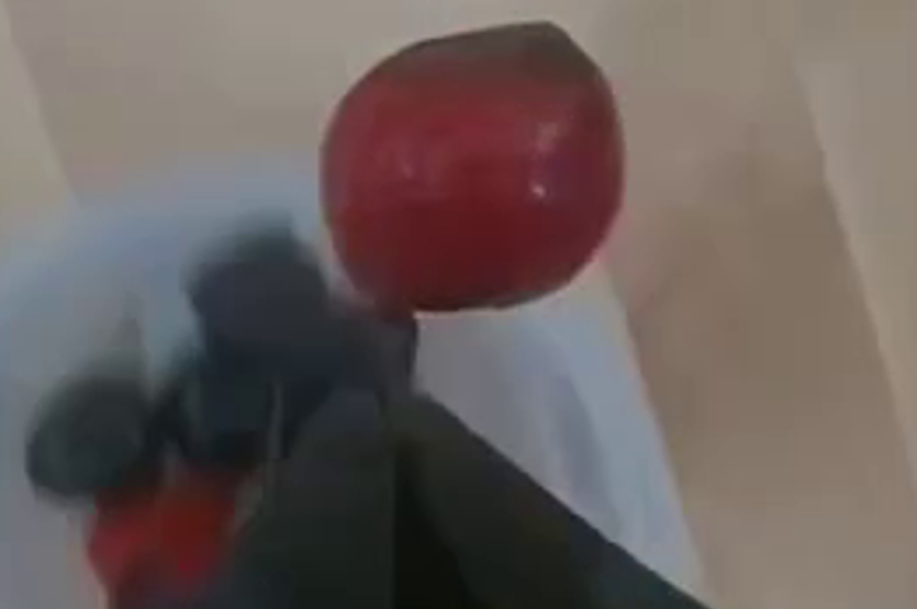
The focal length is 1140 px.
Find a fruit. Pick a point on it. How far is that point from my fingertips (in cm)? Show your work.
Where the fingertips would meet: pixel (403, 464), depth: about 10.9 cm
Fruit: pixel (92, 439), depth: about 21.1 cm
Forward = object depth - fingertip depth = 21.1 - 10.9 = 10.2 cm
Right of the fingertips: about -4.8 cm
Down from the fingertips: about 1.3 cm
Straight-line distance = sqrt(forward^2 + right^2 + down^2) = sqrt(10.2^2 + (-4.8)^2 + 1.3^2) = 11.3 cm
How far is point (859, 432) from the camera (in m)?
0.230
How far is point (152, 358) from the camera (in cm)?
22.3
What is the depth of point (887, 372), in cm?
22.9
